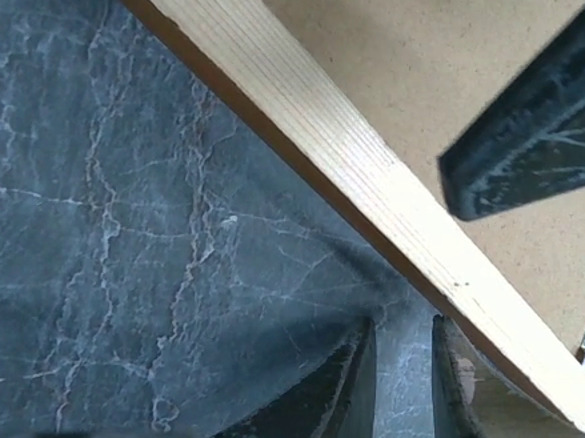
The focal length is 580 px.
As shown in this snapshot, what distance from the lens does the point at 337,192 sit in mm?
121

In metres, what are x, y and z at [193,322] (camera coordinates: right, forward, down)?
(-0.021, 0.134, 0.023)

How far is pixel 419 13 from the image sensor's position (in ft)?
0.422

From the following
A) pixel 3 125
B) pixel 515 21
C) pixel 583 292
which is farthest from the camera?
pixel 583 292

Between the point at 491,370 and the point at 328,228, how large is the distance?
57mm

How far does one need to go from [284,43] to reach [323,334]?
0.072 metres

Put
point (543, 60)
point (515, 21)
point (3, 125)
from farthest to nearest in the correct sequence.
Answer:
point (515, 21) > point (3, 125) > point (543, 60)

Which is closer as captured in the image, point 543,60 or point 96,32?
point 543,60

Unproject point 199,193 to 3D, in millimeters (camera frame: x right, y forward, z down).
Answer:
(-19, 130, -5)

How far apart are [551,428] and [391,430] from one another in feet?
0.307

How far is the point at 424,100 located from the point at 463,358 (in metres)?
0.061

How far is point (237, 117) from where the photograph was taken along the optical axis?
0.131 m

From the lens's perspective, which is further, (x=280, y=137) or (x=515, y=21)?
(x=515, y=21)

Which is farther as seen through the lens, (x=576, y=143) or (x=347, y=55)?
(x=347, y=55)

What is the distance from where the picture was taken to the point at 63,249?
0.404 ft

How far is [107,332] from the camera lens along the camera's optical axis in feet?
0.422

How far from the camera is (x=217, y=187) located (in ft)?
0.431

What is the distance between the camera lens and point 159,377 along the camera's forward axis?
134 mm

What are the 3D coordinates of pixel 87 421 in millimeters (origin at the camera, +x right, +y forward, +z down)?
(-43, 130, 43)

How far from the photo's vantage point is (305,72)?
0.371ft

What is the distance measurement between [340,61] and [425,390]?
0.095 meters

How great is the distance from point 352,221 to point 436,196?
0.96 inches

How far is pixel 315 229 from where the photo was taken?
0.141 m
